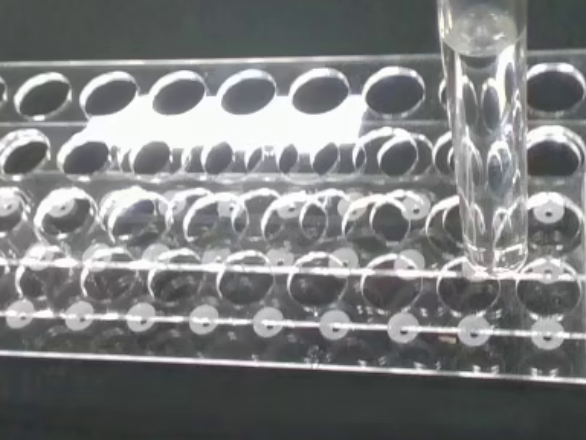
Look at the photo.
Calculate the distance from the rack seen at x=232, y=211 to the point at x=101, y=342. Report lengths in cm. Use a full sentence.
The segment joining the rack seen at x=232, y=211 and the point at x=101, y=342 has a length of 7.4 centimeters.
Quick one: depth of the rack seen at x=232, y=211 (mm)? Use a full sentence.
Seen from the camera, the rack seen at x=232, y=211 lies at a depth of 314 millimeters.
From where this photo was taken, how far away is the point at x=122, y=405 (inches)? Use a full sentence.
Relative to the camera, the point at x=122, y=405 sits at a depth of 12.9 inches.
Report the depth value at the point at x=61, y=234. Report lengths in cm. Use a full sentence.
The estimated depth of the point at x=61, y=234 from the camera is 32.8 centimeters.
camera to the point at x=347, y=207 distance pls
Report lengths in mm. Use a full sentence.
The distance between the lens and the point at x=347, y=207 is 307 millimeters.
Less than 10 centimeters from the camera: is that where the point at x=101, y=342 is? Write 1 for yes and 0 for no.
0
